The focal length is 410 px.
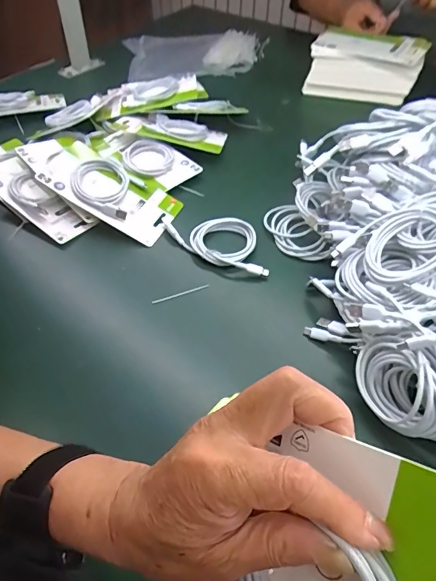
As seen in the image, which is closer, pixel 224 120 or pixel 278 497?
pixel 278 497

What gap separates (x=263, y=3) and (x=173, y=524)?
177.2cm

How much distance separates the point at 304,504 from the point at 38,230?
0.504 m

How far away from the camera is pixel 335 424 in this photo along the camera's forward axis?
0.192m

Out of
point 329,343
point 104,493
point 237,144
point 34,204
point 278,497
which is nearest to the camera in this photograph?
point 278,497

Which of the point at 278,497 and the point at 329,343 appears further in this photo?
the point at 329,343

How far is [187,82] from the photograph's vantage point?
2.434 feet

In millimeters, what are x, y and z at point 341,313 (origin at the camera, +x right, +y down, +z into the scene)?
(131, 26, 452)

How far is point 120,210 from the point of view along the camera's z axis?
54.7 centimetres

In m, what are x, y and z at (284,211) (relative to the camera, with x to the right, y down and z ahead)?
(0.087, -0.104, 0.576)

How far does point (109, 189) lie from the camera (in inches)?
22.47

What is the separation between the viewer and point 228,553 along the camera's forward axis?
0.183 metres

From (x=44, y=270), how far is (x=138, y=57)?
1.757 feet

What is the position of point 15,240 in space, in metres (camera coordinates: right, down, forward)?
(-0.280, -0.068, 0.558)

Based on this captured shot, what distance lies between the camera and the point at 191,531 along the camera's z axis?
18.2cm

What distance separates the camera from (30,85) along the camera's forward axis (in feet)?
2.696

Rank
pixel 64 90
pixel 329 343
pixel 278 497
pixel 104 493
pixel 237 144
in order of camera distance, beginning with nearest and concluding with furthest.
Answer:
pixel 278 497 → pixel 104 493 → pixel 329 343 → pixel 237 144 → pixel 64 90

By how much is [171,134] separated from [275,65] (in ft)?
1.168

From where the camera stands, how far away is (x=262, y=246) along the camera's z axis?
0.540m

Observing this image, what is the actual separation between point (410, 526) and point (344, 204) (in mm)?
365

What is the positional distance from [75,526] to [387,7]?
103.8cm

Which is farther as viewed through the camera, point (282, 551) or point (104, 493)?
point (104, 493)

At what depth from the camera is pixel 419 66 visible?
728 millimetres
